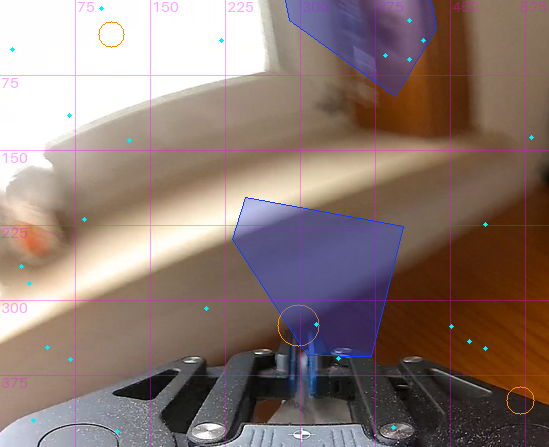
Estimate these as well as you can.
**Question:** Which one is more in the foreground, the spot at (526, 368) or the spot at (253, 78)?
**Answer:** the spot at (526, 368)

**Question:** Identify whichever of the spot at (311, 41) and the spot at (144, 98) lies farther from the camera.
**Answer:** the spot at (311, 41)

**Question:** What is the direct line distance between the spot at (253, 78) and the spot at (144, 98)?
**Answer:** approximately 3.9 inches

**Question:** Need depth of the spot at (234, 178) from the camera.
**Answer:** approximately 9.2 inches

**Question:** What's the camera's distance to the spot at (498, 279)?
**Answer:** approximately 9.3 inches

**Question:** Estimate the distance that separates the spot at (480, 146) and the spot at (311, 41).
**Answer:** approximately 7.5 inches

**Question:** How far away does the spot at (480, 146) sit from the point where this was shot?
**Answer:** approximately 9.3 inches

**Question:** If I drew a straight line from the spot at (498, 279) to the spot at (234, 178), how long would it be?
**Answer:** approximately 9.6 inches

